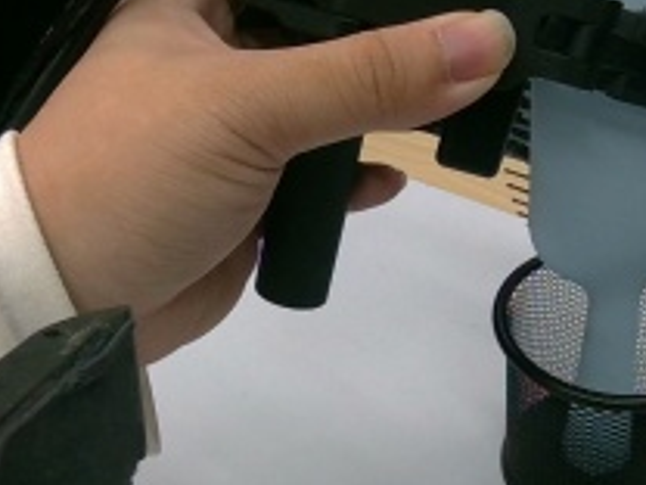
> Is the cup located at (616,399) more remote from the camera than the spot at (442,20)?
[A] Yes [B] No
[A] Yes
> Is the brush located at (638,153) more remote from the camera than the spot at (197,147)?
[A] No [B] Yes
[B] Yes
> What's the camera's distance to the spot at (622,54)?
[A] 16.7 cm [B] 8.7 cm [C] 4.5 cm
[A] 16.7 cm
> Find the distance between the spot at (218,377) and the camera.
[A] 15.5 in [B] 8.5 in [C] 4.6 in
[A] 15.5 in
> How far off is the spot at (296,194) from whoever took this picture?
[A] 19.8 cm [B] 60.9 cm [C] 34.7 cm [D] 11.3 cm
[A] 19.8 cm
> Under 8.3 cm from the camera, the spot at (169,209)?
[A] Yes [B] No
[B] No
